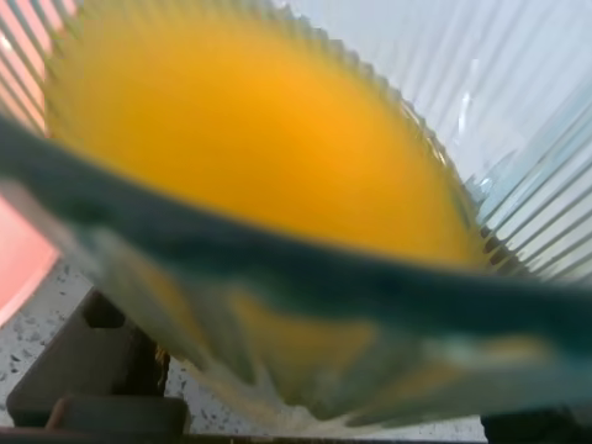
Depth estimate for the spot at pixel 112,423, please. [inches]
Answer: The depth is 2.3 inches.
Give me the range from the camera to the spot at pixel 75,408. [inches]
Answer: Somewhere near 2.3 inches.
What is the distance between the camera and the spot at pixel 46,379 (inches)?
Answer: Depth: 2.6 inches.
